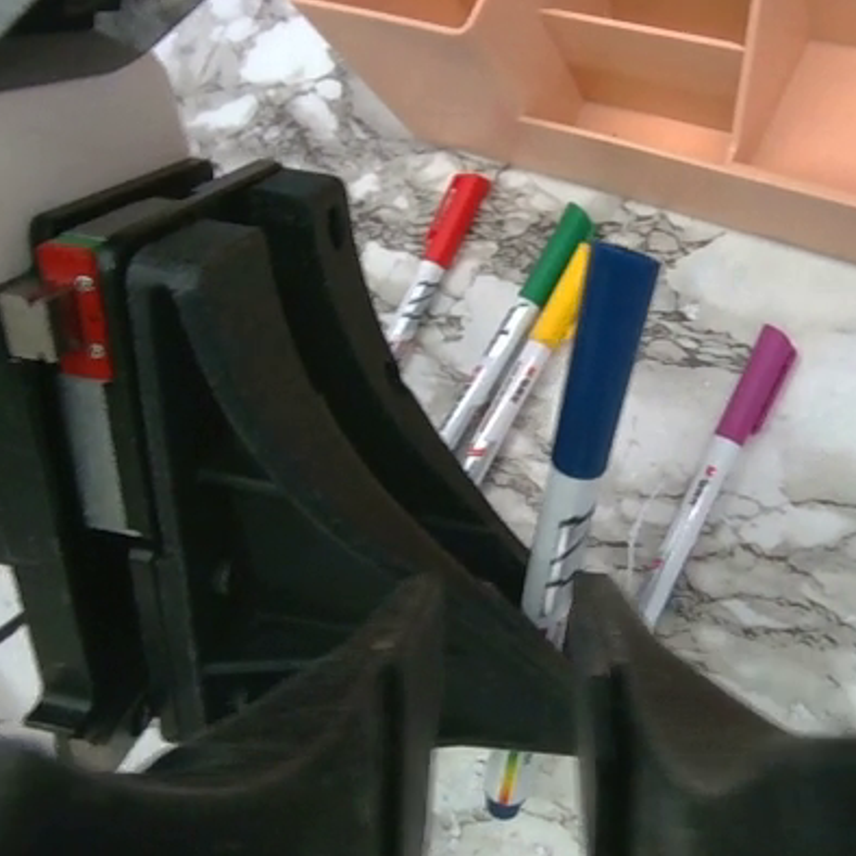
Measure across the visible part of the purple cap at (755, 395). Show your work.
Actual size ~ 4.0 cm
Edge pixels: (735, 440), (783, 333)
Apparent size = sqrt((783 - 735)**2 + (440 - 333)**2) = 117 px
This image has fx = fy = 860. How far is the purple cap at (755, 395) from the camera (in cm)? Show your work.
Distance from the camera = focal length * actual size / apparent size = 860 * 4.0 / 117 = 29.4 cm
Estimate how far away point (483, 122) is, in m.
0.327
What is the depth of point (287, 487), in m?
0.136
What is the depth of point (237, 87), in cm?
42.7
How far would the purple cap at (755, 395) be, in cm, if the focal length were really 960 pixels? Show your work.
Distance from the camera = focal length * actual size / apparent size = 960 * 4.0 / 117 = 32.8 cm
